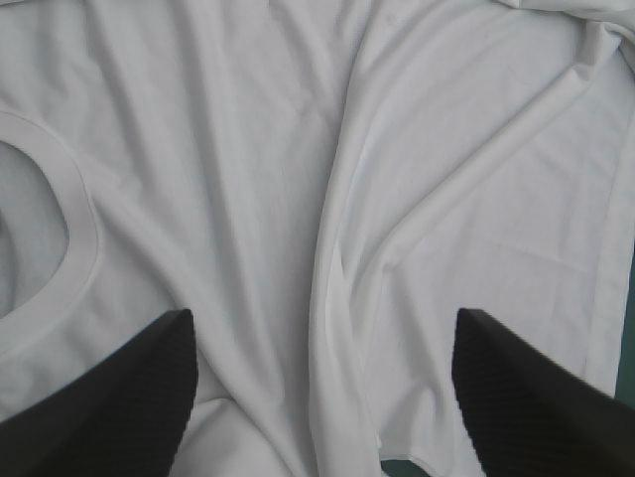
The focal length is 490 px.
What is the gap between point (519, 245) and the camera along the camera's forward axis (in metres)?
0.361

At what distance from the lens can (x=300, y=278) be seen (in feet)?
1.074

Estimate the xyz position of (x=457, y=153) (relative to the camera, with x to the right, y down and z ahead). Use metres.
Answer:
(0.107, -0.047, 0.372)

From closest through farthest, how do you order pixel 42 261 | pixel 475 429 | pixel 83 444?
pixel 83 444
pixel 475 429
pixel 42 261

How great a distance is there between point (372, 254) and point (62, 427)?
280 millimetres

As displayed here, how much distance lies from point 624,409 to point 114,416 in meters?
0.079

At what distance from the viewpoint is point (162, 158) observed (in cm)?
31.3

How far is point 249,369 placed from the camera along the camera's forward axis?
0.963 ft

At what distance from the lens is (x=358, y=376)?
1.000ft

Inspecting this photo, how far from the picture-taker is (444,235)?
1.168 feet

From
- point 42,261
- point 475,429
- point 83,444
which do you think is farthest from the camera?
point 42,261

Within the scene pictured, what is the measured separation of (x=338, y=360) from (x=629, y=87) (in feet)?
1.064

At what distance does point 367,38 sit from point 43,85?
23.0 cm

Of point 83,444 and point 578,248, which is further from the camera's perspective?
point 578,248

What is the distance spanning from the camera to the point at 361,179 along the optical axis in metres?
0.356

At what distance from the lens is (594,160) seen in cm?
38.5

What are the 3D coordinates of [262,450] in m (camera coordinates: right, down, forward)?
(-0.031, 0.134, 0.282)

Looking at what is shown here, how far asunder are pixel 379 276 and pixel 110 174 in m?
0.184

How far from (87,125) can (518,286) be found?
30.9 cm

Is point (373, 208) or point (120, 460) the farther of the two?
point (373, 208)

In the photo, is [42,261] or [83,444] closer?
[83,444]

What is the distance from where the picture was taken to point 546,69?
0.399m

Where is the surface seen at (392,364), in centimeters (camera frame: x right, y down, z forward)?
(5.0, 9.7, 32.2)
